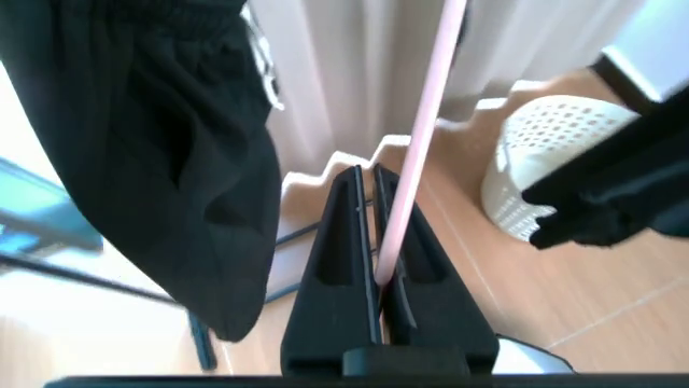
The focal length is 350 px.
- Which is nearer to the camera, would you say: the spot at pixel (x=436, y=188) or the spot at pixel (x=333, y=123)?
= spot at pixel (x=333, y=123)
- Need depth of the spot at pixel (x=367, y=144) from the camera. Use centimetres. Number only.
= 110.5
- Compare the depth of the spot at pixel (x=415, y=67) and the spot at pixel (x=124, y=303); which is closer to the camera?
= spot at pixel (x=415, y=67)
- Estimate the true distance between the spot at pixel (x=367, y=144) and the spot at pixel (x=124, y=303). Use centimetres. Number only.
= 96.5
